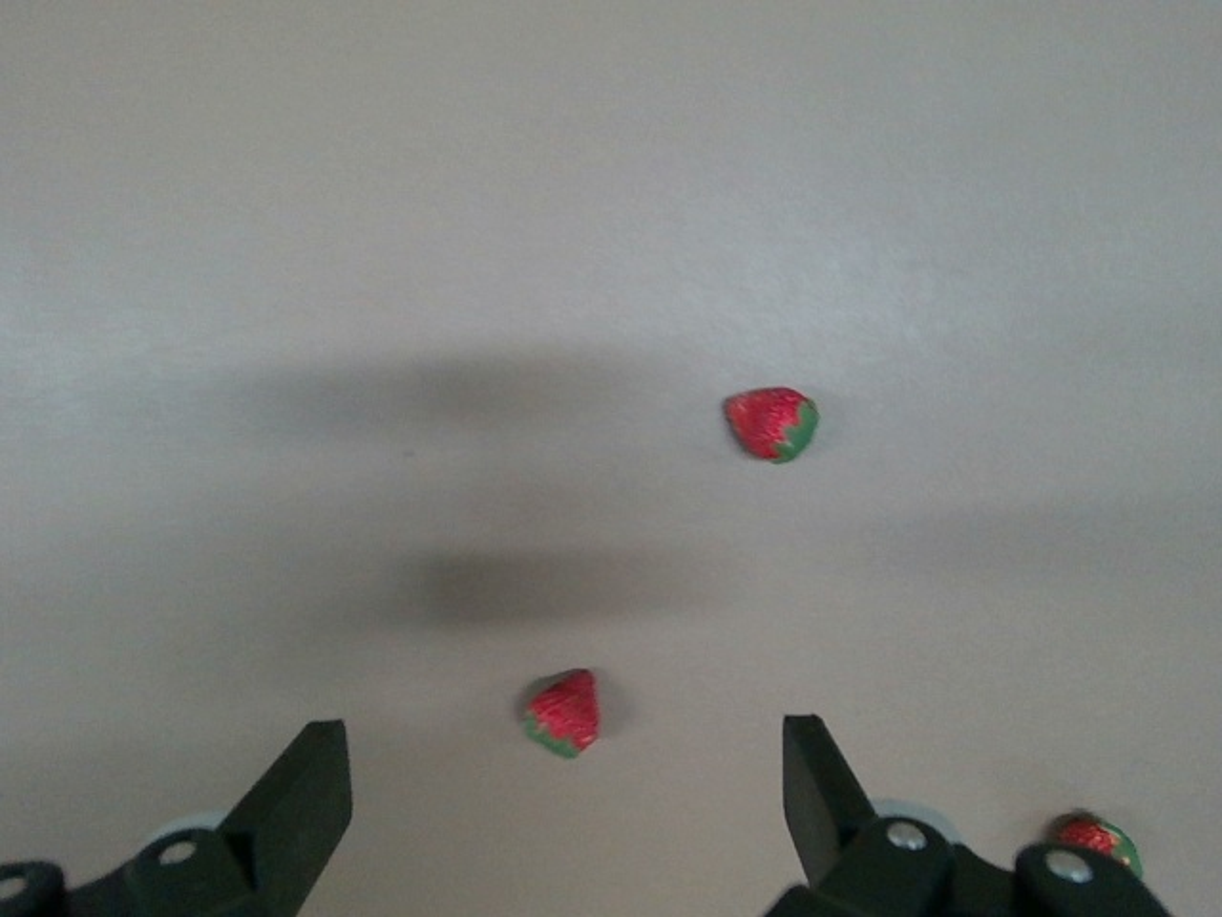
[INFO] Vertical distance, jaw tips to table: 17.1 centimeters
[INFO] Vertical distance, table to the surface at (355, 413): 0.0 centimeters
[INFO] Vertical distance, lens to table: 32.4 centimeters
